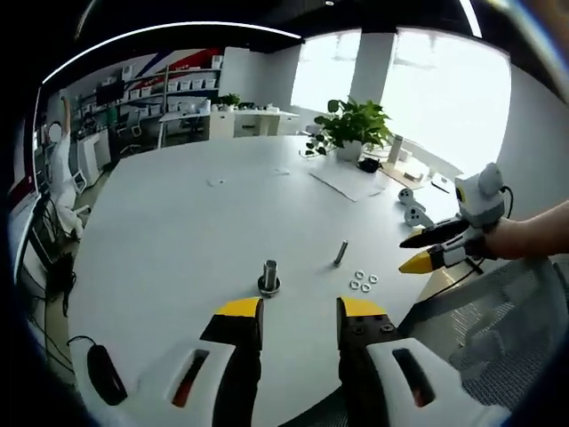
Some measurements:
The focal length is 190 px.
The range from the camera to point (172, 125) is 3.49 m.
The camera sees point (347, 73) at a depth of 2.63 m.
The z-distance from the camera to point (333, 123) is 0.84 m.
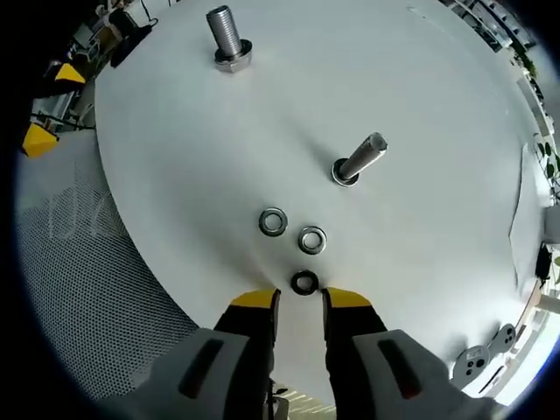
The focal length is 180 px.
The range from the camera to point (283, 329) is 0.12 m.
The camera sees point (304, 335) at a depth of 0.12 m.
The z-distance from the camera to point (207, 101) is 0.13 m.
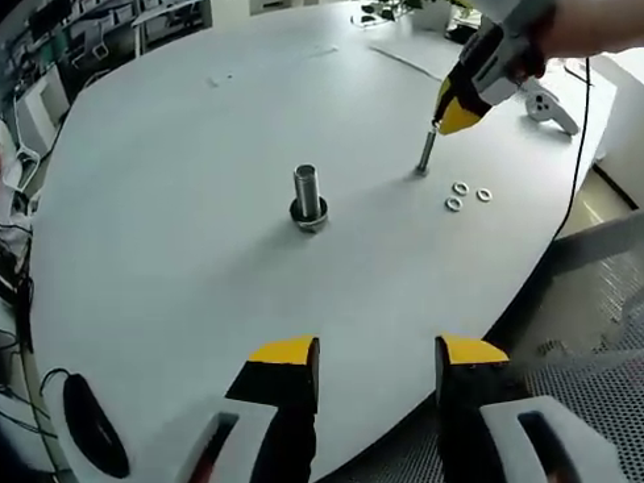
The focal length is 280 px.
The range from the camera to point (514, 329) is 0.21 m.
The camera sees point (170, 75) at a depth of 0.52 m.
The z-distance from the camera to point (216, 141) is 0.36 m.
